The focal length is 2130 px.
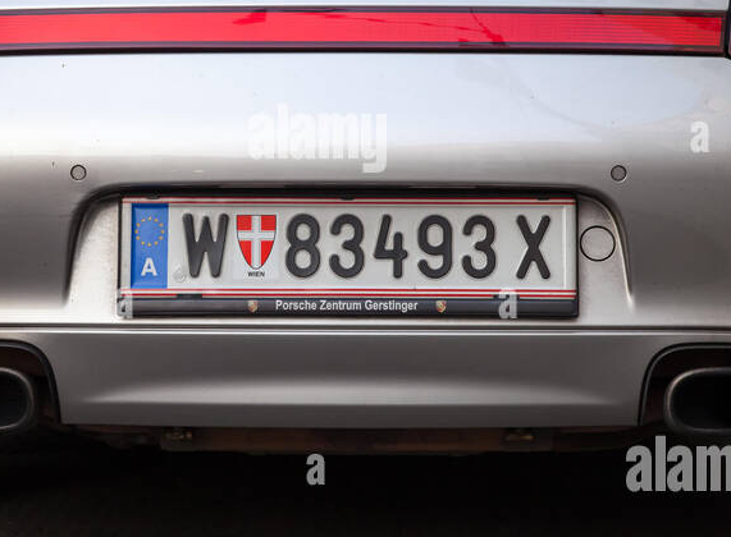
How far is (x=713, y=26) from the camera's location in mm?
3045

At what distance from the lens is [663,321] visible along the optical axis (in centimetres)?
297

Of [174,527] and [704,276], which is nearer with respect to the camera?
[704,276]

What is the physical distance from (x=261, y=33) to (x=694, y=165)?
2.07 ft

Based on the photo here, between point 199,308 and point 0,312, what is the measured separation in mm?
284

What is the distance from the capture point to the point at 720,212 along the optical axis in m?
2.96

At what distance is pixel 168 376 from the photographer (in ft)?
9.80

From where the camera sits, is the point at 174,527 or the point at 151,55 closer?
the point at 151,55

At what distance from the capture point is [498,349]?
2.96 meters

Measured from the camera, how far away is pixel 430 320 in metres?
2.97

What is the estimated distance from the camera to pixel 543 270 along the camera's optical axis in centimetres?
298

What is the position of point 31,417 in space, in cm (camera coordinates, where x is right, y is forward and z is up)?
(-48, 308, -22)

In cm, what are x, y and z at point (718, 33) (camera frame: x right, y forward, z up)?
(50, 304, 34)

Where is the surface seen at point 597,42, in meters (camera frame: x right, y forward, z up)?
(0.33, 3.00, 0.32)

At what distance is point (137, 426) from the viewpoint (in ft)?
9.98

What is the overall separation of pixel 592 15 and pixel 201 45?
555mm

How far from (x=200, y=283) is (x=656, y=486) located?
139 centimetres

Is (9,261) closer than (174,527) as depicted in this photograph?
Yes

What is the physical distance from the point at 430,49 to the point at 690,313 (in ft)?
1.70

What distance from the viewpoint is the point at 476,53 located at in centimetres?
299

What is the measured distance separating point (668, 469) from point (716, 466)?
0.20 m
